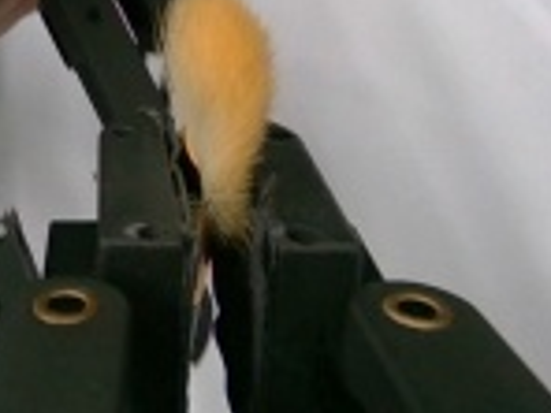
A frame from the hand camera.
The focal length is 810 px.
Is it the spot at [411, 295] or the spot at [511, 146] that's closer to the camera?
Options: the spot at [511, 146] | the spot at [411, 295]
Answer:
the spot at [411, 295]
Is it the spot at [188, 247] or the spot at [9, 191] that's closer to the camera?
Options: the spot at [9, 191] | the spot at [188, 247]
Answer:
the spot at [188, 247]
Is it the spot at [13, 277] or the spot at [27, 113] that's closer to the camera?
Options: the spot at [13, 277] | the spot at [27, 113]
Answer:
the spot at [13, 277]
Between the spot at [9, 191] and the spot at [188, 247], what's the distance?
Options: 0.25 m | 0.39 m | 0.16 m
Answer:
0.25 m
Please give distance of the spot at [120, 94] from the spot at [27, 113].
Options: 0.19 m | 0.31 m
Answer:
0.19 m
how far away is the spot at [120, 94] from the camera in this shot
Options: 0.33 m | 0.16 m
Answer:
0.16 m
How much is the distance from the spot at [411, 295] to the spot at [13, 277]?
Options: 0.05 m | 0.19 m | 0.10 m
Answer:
0.10 m
